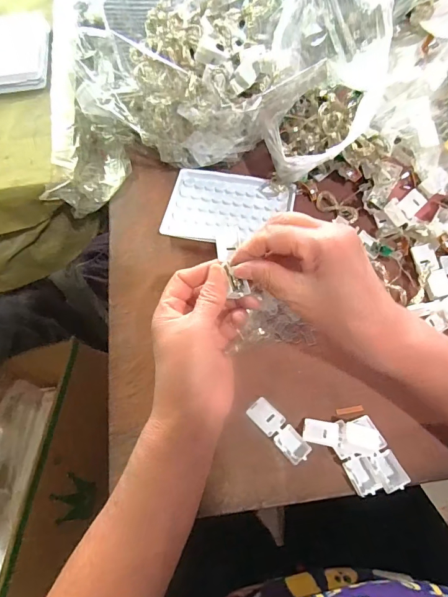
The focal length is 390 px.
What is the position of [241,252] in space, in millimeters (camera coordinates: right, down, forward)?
(13, -33, 282)

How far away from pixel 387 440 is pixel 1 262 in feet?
1.582

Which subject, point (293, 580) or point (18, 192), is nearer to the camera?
point (293, 580)

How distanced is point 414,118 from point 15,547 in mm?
671

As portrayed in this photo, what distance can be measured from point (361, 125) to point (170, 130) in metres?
0.188

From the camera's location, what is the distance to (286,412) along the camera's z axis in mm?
322

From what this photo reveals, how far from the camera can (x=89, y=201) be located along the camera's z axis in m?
0.425

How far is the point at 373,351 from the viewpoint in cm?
25.5

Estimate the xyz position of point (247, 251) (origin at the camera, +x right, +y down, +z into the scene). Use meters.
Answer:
(0.017, -0.033, 0.278)

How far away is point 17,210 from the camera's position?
1.382ft

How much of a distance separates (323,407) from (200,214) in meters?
0.231

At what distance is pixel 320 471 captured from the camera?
0.993 feet

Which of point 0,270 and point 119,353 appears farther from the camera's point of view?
point 0,270

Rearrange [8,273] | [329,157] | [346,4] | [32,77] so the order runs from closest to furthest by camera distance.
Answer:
1. [329,157]
2. [346,4]
3. [32,77]
4. [8,273]

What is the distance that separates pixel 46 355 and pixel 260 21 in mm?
717

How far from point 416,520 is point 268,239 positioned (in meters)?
0.443

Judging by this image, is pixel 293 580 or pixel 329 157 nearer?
pixel 293 580

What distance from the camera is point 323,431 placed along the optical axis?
30.6cm

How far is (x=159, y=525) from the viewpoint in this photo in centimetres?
25.2

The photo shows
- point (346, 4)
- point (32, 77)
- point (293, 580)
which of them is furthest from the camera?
point (32, 77)

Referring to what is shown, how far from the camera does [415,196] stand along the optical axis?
0.395 metres

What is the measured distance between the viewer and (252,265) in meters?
0.280

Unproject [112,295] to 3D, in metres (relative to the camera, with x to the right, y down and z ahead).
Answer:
(-0.110, -0.003, 0.383)
